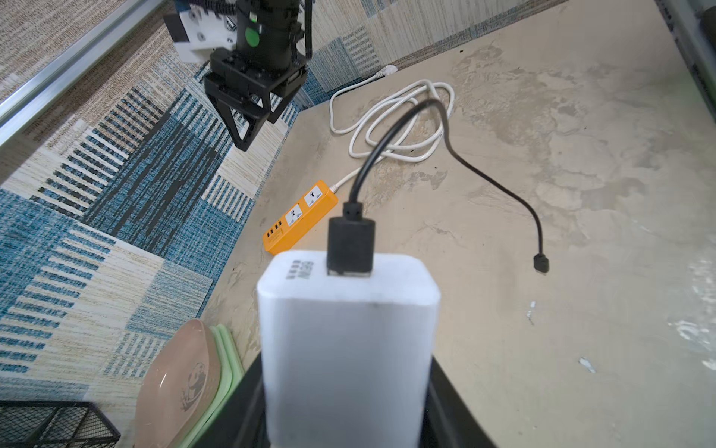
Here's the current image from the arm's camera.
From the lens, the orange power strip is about 45.1 centimeters away.
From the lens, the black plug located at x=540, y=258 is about 25.2 centimeters away.
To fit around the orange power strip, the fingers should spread 5.2 centimeters.
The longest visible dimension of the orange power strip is 15.6 centimeters.
